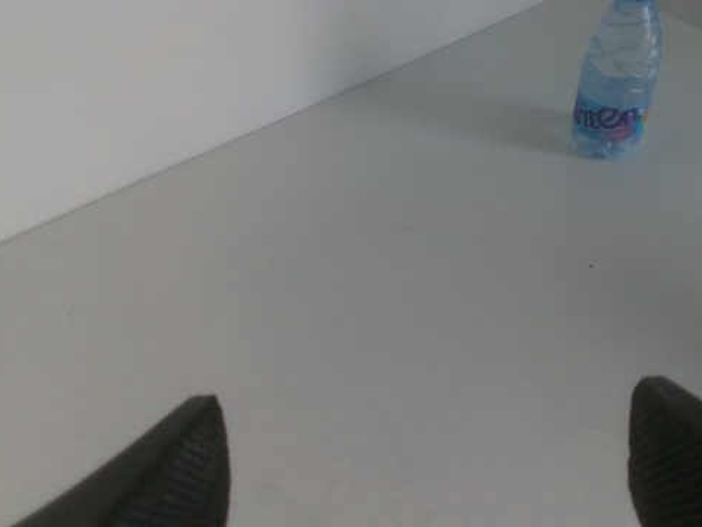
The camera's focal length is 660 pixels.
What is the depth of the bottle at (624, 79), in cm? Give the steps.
Physical span: about 6.3 cm
Opposite edges: (581, 71), (656, 85)
Apparent span = sqrt((656 - 581)^2 + (85 - 71)^2) = 76 px
Depth = focal length * physical span / apparent span = 660 * 6.3 / 76 = 54.7 cm
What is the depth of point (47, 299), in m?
0.532
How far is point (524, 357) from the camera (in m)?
0.469
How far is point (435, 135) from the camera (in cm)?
64.5
